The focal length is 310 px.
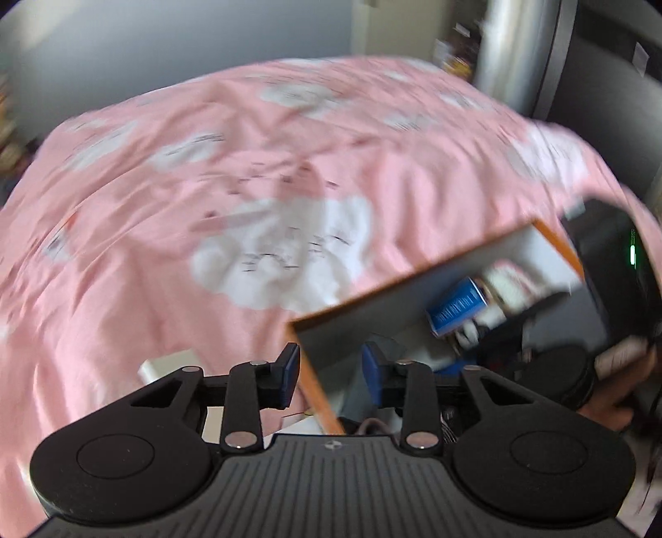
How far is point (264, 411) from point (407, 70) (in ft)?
4.381

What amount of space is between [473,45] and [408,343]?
4.707m

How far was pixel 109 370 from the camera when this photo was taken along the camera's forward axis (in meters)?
0.205

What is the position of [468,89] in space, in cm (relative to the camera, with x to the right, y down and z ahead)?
(52.6, -72.4, 95.1)

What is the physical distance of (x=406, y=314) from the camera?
29.1cm

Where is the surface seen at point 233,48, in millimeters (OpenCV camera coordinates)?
(-610, -1401, 1440)

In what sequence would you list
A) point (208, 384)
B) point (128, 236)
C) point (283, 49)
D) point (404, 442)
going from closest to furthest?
point (404, 442)
point (208, 384)
point (128, 236)
point (283, 49)

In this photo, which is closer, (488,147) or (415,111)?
(488,147)

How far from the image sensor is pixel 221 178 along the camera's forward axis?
393 mm

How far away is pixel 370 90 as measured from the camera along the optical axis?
82.6 centimetres

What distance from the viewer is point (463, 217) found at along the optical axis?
0.370 m

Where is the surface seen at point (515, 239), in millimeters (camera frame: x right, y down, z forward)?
(204, -42, 301)

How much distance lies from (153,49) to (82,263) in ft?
5.792

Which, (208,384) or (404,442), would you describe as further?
(208,384)

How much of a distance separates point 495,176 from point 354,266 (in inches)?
11.04

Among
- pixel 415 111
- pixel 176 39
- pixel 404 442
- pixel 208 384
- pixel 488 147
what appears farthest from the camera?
pixel 176 39

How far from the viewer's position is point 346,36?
5.430ft

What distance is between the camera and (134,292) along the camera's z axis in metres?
0.273

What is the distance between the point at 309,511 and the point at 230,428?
0.109 ft

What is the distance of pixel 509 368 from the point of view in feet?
0.496

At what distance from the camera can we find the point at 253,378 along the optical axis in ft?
0.316

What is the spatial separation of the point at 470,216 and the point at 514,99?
2029 millimetres

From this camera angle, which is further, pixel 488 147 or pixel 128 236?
pixel 488 147
